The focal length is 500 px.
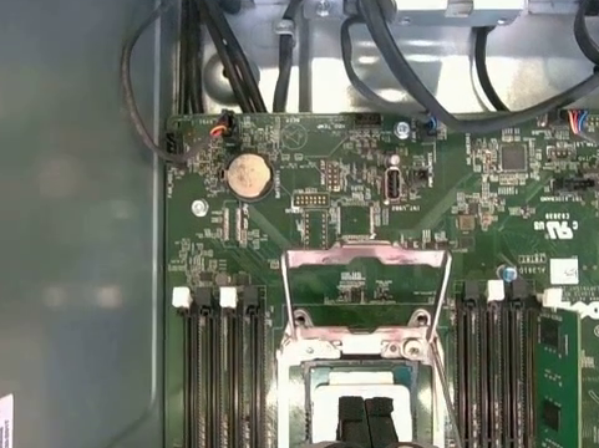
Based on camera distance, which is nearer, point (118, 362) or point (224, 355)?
point (118, 362)

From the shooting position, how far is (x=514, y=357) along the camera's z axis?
21.4cm

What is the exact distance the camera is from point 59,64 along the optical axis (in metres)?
0.151

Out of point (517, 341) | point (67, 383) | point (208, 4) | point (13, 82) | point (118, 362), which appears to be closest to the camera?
point (13, 82)

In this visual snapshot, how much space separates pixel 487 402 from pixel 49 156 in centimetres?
19.8

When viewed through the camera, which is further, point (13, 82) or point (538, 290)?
point (538, 290)

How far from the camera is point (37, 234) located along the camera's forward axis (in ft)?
0.458

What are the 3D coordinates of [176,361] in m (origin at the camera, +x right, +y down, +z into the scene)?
(-0.056, 0.063, 0.231)

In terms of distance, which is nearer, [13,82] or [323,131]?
[13,82]

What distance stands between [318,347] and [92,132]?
0.414ft

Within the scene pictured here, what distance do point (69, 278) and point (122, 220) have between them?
44mm

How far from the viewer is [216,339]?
226mm

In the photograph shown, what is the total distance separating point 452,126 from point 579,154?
2.62 inches

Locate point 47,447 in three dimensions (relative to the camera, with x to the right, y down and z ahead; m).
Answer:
(-0.073, 0.065, 0.147)

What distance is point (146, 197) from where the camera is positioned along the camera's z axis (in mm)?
221

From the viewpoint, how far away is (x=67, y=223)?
15.6 centimetres

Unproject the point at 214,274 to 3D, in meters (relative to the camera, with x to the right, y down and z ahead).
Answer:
(-0.039, 0.023, 0.232)

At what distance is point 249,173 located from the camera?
227 mm

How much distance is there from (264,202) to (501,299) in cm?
11.3

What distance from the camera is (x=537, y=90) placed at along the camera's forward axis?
23.6 cm

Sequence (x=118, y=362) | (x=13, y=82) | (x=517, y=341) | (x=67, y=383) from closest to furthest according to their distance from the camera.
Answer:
(x=13, y=82) < (x=67, y=383) < (x=118, y=362) < (x=517, y=341)

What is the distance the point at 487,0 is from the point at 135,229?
157 millimetres

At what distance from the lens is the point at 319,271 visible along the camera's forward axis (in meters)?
0.226
